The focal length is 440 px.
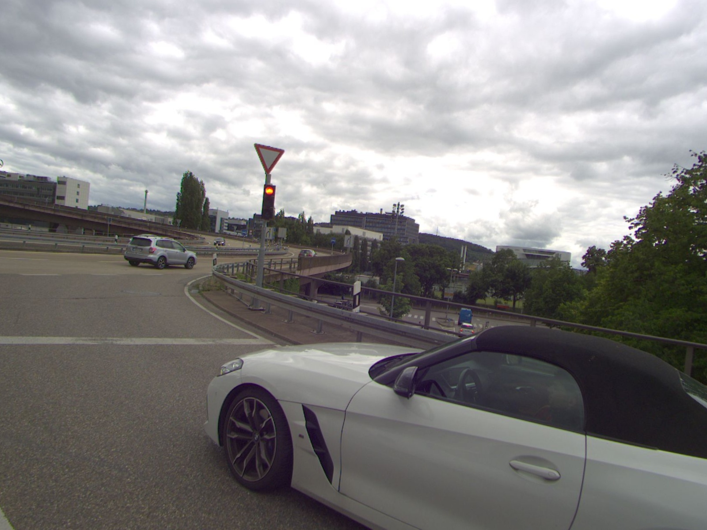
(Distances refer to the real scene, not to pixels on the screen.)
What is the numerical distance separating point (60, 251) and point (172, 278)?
40.1 ft

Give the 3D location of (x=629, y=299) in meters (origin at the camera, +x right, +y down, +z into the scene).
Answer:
(12.63, 1.51, 19.04)

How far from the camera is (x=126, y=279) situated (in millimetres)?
17203

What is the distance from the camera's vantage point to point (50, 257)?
77.7ft

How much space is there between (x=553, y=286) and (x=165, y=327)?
168ft

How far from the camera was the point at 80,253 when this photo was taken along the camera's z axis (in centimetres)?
2890

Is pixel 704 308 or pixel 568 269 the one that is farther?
pixel 568 269

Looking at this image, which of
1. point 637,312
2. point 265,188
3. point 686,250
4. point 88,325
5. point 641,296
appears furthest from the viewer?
point 641,296

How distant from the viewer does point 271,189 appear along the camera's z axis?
38.4 feet

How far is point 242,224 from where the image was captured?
52978mm

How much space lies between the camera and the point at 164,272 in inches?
906

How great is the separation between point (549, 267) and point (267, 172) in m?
57.9

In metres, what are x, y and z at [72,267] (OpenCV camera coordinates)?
(-12.05, 0.12, 19.70)

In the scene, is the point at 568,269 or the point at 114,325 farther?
the point at 568,269

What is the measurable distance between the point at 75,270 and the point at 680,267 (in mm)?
22092

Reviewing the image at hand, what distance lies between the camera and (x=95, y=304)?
10.2 m

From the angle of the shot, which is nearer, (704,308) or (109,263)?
(704,308)

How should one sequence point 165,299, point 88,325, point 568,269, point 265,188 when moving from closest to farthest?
point 88,325 < point 265,188 < point 165,299 < point 568,269

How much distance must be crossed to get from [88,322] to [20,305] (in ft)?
5.94

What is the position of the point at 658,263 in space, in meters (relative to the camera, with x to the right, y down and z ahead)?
(10.24, -0.07, 13.99)

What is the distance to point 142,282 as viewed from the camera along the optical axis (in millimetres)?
16908

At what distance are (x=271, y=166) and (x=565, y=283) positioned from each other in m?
46.4

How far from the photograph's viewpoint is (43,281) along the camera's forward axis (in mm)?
13601
